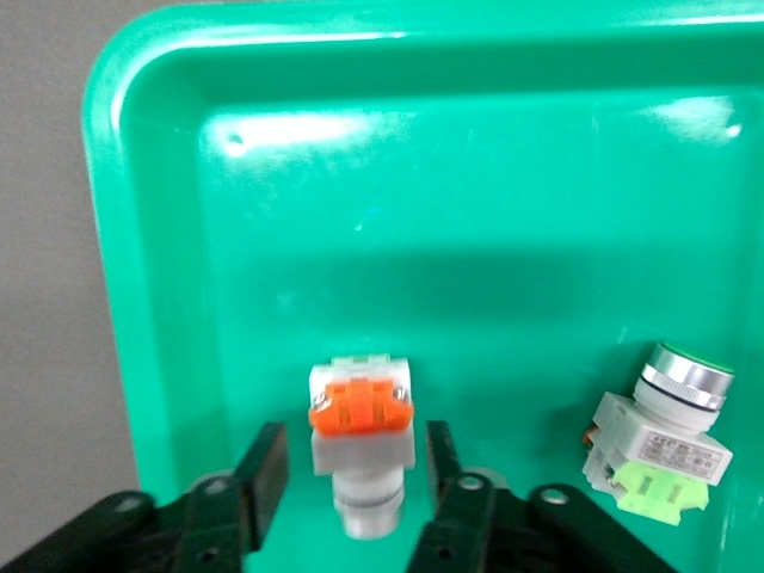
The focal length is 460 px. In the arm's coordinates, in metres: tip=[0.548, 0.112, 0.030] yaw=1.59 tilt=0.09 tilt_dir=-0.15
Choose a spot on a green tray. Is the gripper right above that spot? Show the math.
Green tray: at (505, 196)
Spot straight below the gripper: (356, 466)
Error right in the image ~ 0.058 m
Error up in the image ~ 0.094 m
Image right, in the arm's axes = (cos(yaw), sin(yaw)) = (cos(1.59), sin(1.59)) = (-0.019, 1.000)
Image up, in the arm's axes = (-sin(yaw), cos(yaw)) = (-1.000, -0.019)
Move = error right * image right + error up * image up = 0.058 * (-0.019, 1.000) + 0.094 * (-1.000, -0.019) = (-0.095, 0.056) m
New position = tip + move = (0.548, 0.112) + (-0.095, 0.056) = (0.453, 0.168) m
Length of the move = sqrt((-0.095)**2 + 0.056**2) = 0.110 m
Lined up (within 0.02 m)? 0.110 >= 0.02, so no
